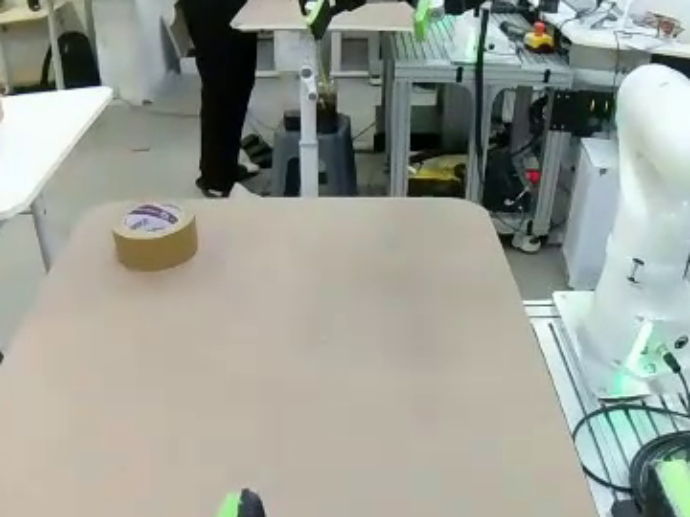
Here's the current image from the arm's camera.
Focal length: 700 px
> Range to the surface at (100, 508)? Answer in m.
0.553
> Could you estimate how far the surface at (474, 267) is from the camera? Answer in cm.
86.8
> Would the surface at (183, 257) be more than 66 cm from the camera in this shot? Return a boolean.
True
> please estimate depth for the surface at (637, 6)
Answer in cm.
214.7
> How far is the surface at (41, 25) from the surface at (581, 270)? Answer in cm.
348.7
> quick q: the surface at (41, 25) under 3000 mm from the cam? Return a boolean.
False
